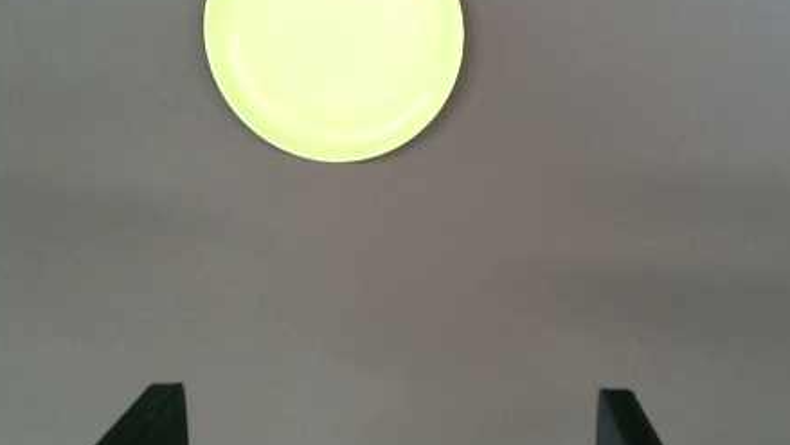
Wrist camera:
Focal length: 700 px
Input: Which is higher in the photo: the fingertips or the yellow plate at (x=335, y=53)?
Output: the yellow plate at (x=335, y=53)
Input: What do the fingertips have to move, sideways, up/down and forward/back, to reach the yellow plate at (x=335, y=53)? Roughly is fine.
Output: 67 mm left / 91 mm up / 364 mm forward
